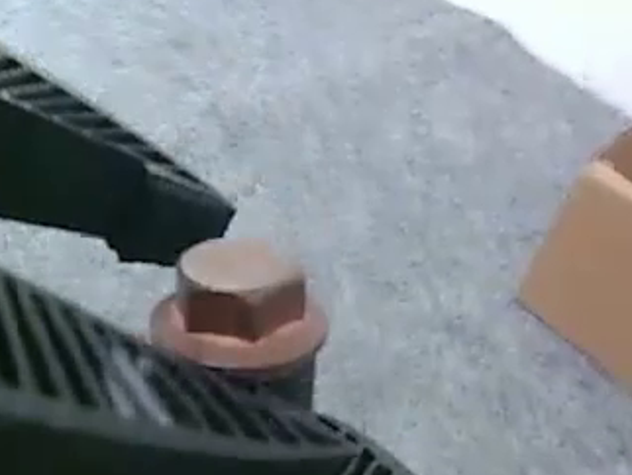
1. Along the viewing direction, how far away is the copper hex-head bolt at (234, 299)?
104 mm, roughly.
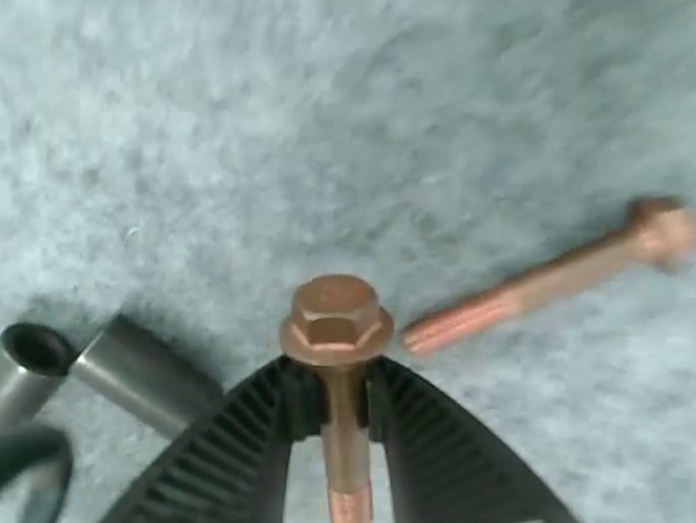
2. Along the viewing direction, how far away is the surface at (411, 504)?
82 mm, roughly.
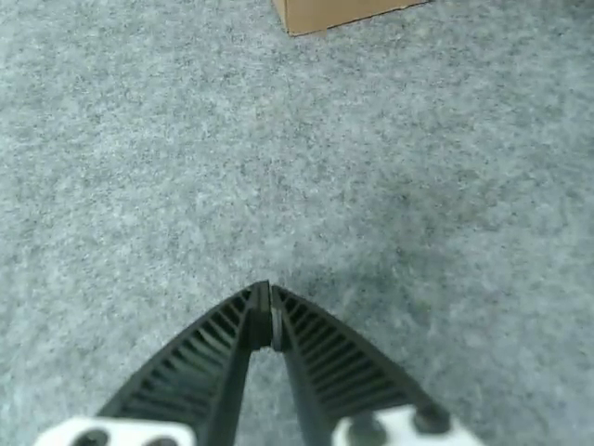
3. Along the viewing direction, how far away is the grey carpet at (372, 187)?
189 mm, roughly.
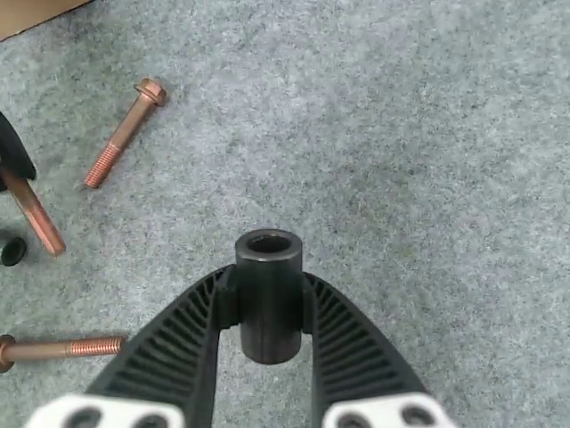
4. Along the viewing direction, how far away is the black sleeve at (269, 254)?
115 mm, roughly.
